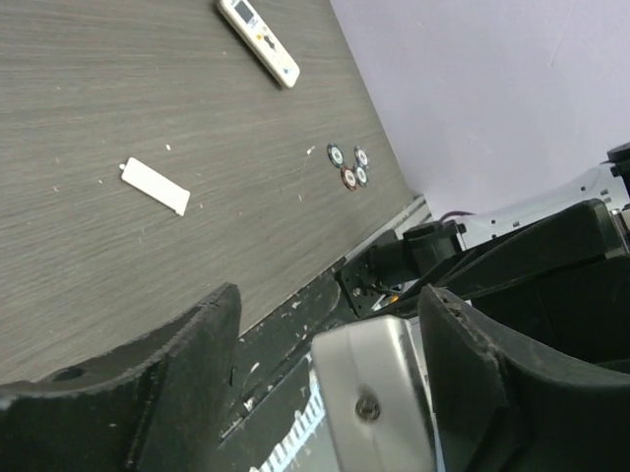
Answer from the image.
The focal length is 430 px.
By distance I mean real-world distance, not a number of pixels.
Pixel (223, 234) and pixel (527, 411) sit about 0.388 meters from each other.
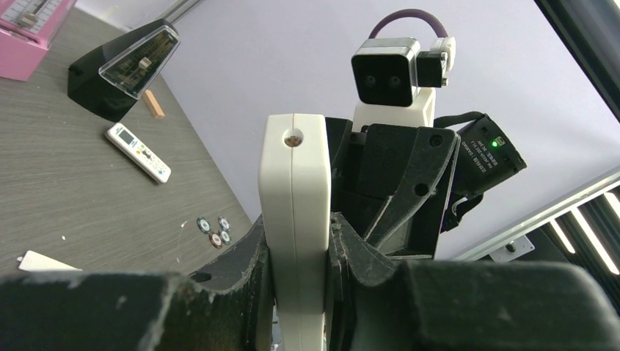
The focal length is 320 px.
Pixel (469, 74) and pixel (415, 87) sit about 0.718 meters from each other.
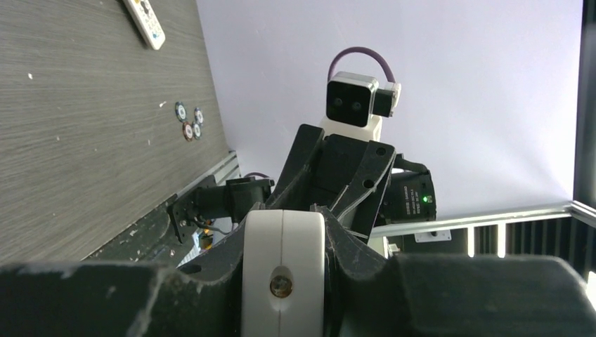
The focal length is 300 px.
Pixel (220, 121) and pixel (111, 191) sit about 0.455 meters from each other.
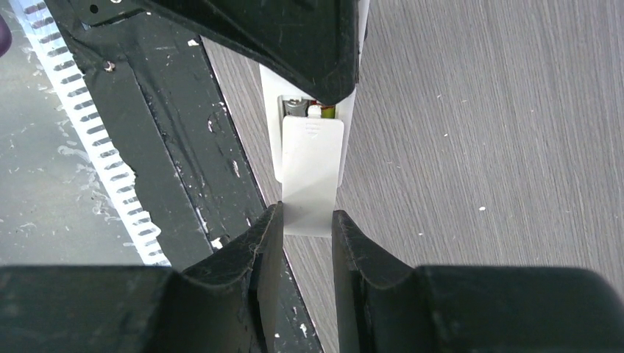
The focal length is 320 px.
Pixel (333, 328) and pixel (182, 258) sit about 0.167 meters from each other.
